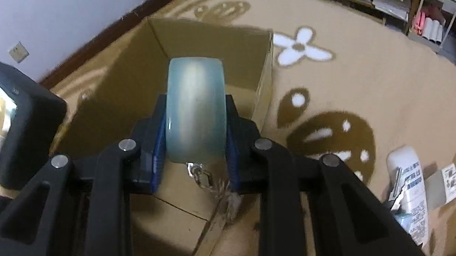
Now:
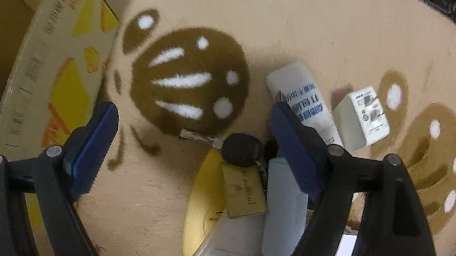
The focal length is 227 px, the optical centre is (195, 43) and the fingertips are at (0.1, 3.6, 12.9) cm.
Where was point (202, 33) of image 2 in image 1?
[346, 117]
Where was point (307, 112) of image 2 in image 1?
[413, 183]
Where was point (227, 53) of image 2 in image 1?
[363, 135]
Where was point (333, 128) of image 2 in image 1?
[424, 193]
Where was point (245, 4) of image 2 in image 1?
[374, 93]
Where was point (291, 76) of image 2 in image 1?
[405, 156]
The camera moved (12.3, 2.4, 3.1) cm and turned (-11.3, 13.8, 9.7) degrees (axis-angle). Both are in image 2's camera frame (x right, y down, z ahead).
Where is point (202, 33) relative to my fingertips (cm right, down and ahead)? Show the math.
Match in image 1: (346, 117)
Lens distortion: too large to triangulate
Depth by eye ≈ 23.5 cm
Right of the camera = (x - centre x) × depth / focal length = (202 - 195) × 23.5 / 227 = 0.7 cm
Down from the camera = (y - centre y) × depth / focal length = (33 - 43) × 23.5 / 227 = -1.0 cm
Offset = (right, down, depth) - fingertips = (0.7, -1.0, 23.5) - (0.1, 3.6, 12.9) = (0.6, -4.6, 10.6) cm
Would the fingertips close on that exact spot? no
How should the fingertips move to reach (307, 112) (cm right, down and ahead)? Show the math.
Match in image 1: (413, 183)
Lens distortion: too large to triangulate
Depth by eye ≈ 16.0 cm
Right of the camera ≈ 9.0 cm
Down from the camera ≈ 5.6 cm
Offset = (right, down, depth) - fingertips = (9.0, 5.6, 16.0) - (0.1, 3.6, 12.9) = (8.9, 2.0, 3.1) cm
Would the fingertips close on that exact spot? no
